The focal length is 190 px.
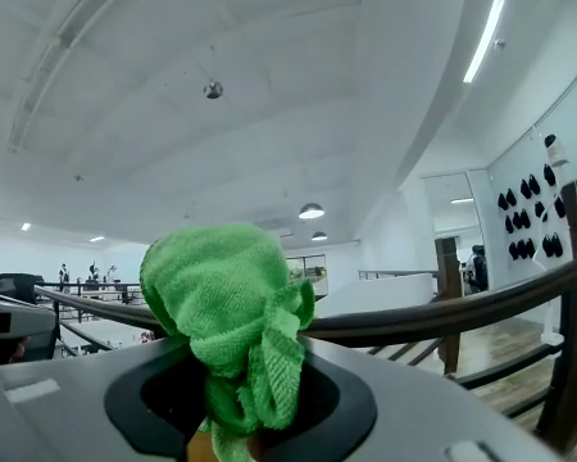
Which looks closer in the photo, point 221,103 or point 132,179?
point 221,103

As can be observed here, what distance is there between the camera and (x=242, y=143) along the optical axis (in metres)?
3.347

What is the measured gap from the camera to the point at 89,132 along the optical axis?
6.399ft

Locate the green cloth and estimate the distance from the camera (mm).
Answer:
[222,294], 72 mm

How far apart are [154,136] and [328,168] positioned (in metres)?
3.723

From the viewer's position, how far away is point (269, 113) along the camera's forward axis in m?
2.852

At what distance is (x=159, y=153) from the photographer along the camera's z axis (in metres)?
3.006

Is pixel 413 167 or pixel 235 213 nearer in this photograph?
pixel 413 167

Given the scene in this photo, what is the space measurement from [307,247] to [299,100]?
520.3 cm

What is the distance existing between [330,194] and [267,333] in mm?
5673

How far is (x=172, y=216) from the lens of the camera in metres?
4.946

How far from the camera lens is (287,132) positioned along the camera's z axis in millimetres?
3314

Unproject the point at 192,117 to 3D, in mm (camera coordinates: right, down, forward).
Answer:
(-1433, -1826, 2533)

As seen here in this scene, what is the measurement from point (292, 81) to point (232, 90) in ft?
2.833

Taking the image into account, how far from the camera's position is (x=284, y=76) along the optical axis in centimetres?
227.8

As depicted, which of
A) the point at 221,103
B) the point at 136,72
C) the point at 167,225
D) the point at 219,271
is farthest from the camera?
the point at 167,225

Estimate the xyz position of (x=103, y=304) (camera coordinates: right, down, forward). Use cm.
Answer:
(-85.8, 35.8, 61.2)

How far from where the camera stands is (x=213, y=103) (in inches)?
95.15
